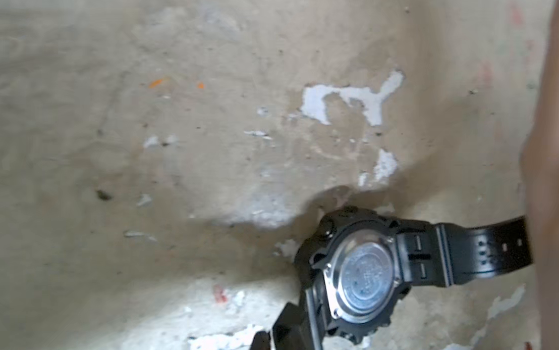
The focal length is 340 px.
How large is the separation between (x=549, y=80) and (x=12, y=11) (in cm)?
16.8

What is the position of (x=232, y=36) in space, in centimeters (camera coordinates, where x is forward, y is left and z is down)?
(13.7, 1.9, -5.3)

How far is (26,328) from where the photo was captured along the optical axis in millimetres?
114

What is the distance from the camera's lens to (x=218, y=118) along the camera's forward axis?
0.137 metres

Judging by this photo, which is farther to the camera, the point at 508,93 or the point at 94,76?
the point at 508,93

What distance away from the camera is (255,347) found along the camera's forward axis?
0.088 meters

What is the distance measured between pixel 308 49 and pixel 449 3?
0.321 ft

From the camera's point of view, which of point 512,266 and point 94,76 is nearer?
point 94,76

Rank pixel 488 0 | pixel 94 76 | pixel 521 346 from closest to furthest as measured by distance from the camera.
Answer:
pixel 94 76
pixel 488 0
pixel 521 346

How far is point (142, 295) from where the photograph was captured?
12.8cm

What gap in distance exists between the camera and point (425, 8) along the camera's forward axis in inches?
7.11

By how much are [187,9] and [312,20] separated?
5.6 centimetres

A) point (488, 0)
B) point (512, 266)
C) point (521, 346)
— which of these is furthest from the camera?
point (521, 346)

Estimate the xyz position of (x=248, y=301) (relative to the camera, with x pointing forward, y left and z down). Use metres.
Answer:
(0.146, 0.013, 0.050)

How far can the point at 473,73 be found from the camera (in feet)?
0.653

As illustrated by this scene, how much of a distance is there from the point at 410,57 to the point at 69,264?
177 millimetres

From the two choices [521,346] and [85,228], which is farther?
[521,346]

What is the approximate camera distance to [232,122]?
0.139m

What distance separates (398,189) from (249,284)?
9.0 centimetres

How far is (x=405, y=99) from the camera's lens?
6.98 inches

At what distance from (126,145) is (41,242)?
4.0 cm

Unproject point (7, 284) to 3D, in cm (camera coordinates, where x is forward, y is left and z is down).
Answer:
(11.1, 8.7, 3.3)

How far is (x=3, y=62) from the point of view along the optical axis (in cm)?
10.7
